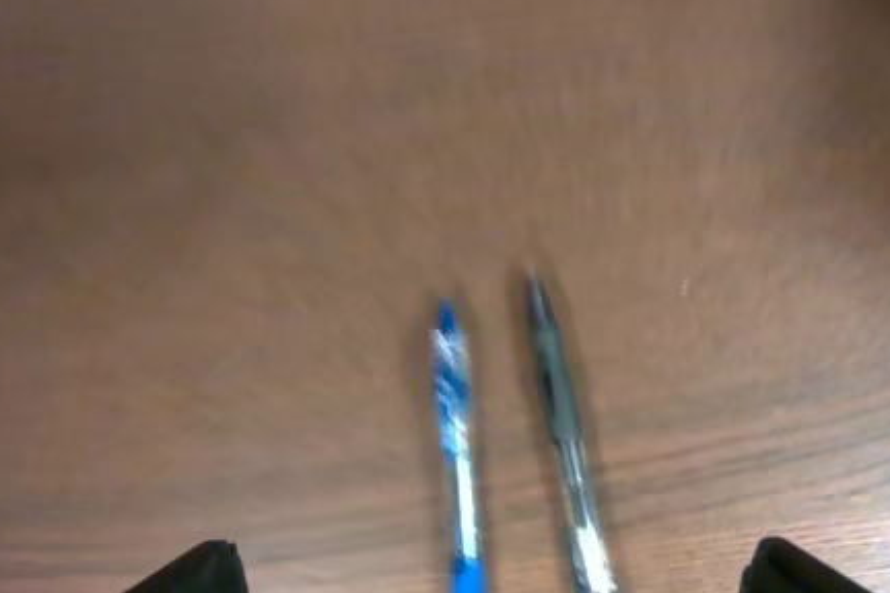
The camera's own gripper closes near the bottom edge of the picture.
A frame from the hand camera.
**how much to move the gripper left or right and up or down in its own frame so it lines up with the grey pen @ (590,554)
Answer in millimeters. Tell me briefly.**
It's 29 millimeters right and 94 millimeters down.

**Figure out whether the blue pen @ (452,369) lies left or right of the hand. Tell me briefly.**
Measured against the claw, the blue pen @ (452,369) lies left.

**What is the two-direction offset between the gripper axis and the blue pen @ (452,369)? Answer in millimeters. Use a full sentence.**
It's 18 millimeters left and 36 millimeters down in the gripper's frame.

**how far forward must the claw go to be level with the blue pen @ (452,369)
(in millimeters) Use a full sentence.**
Measured along the approach axis, the fingertips are short of the blue pen @ (452,369) by 128 millimeters.

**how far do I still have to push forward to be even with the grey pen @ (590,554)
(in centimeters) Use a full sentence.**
The along-axis distance from the fingertips to the grey pen @ (590,554) works out to 10.2 centimeters.

